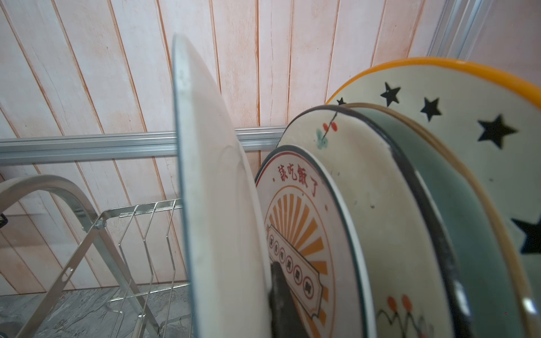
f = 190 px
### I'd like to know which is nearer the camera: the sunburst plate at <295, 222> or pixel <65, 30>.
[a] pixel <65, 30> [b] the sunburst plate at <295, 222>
[b]

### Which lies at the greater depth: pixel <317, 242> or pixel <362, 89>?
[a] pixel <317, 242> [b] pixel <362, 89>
[b]

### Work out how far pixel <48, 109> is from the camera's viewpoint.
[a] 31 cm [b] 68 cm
[a]

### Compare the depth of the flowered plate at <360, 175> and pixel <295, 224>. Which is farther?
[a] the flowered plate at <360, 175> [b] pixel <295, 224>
[b]

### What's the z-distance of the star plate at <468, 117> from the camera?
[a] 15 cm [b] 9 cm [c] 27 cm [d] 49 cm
[b]

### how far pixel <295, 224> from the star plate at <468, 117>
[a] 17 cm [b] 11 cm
[b]

